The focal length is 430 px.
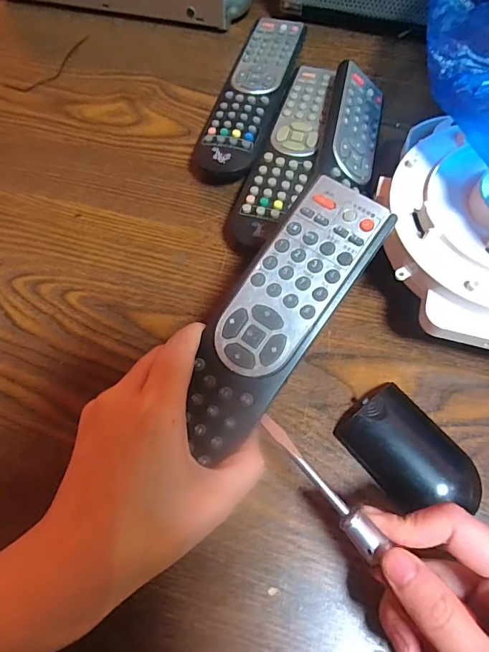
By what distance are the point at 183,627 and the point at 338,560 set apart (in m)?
0.087

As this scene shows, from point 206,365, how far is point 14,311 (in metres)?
0.169

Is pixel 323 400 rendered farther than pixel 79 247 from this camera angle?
No

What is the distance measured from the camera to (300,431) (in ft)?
0.854

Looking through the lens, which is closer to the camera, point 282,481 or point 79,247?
point 282,481

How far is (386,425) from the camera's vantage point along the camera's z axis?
24.6 cm

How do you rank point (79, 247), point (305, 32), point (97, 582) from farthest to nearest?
point (305, 32) → point (79, 247) → point (97, 582)

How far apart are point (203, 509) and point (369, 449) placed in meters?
0.110

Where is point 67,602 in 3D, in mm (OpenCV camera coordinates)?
(-69, 108, 166)

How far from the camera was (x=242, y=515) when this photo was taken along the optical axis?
0.241m

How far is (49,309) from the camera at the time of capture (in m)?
0.300

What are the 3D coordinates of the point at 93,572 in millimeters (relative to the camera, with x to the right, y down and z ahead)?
(-59, 97, 168)

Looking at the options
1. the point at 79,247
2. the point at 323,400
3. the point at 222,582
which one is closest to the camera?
the point at 222,582

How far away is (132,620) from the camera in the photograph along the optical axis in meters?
0.225

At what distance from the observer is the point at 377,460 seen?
245 millimetres

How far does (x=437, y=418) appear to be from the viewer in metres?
0.260

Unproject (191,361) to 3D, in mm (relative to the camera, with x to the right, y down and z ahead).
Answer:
(-25, 17, 203)

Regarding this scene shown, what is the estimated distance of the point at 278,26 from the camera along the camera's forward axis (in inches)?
15.36

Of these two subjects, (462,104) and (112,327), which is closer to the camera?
(462,104)

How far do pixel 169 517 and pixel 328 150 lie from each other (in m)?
0.259

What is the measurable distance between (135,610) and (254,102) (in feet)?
1.166

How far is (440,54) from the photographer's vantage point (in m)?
0.263

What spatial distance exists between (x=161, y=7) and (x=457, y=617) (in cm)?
50.2
